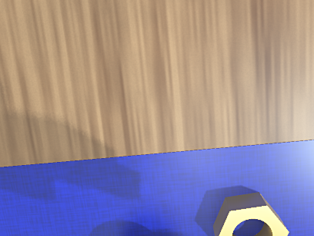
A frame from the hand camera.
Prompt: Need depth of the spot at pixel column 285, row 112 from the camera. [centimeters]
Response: It's 19.4 cm away.

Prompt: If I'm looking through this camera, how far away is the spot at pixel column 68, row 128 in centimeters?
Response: Roughly 20.6 cm.

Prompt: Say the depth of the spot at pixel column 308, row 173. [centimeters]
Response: I'd say 19.9 cm.

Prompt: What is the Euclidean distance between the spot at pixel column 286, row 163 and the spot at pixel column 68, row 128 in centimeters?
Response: Somewhere around 14.0 cm.

